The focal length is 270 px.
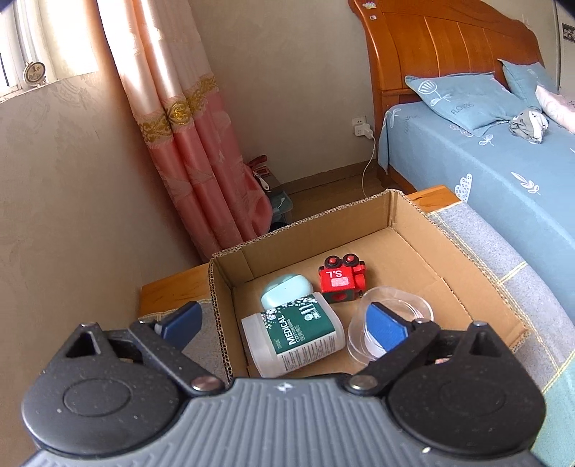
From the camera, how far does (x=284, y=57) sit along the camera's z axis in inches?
39.39

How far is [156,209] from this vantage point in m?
0.57

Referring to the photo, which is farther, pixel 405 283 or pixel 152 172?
pixel 152 172

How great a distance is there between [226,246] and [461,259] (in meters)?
0.61

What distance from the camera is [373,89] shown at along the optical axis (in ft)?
3.61

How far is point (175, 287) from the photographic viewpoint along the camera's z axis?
0.38 meters

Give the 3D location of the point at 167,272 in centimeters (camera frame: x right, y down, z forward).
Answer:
(-24.9, 6.6, 53.0)

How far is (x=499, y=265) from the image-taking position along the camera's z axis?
0.28m

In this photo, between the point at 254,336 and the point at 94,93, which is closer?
the point at 254,336

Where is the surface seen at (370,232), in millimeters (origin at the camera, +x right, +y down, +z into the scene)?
(120, -12, 360)

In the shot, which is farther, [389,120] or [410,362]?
[389,120]

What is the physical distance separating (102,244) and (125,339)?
0.32 m

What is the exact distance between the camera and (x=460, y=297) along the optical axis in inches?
9.77

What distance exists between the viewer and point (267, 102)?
112.7 cm

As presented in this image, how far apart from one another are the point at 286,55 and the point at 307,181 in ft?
2.24

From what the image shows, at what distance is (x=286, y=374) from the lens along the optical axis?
0.23 metres

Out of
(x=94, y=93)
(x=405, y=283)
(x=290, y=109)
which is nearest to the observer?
(x=405, y=283)

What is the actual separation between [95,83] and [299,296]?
20.88 inches

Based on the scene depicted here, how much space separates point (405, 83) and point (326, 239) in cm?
110.0

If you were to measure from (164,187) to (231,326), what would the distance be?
52.1 cm

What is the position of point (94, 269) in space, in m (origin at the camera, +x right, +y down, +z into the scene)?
(-0.249, 0.037, 0.286)

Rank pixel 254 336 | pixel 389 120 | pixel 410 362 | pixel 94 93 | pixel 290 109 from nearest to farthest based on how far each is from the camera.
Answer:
pixel 410 362
pixel 254 336
pixel 94 93
pixel 389 120
pixel 290 109

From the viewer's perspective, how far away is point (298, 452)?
37 mm
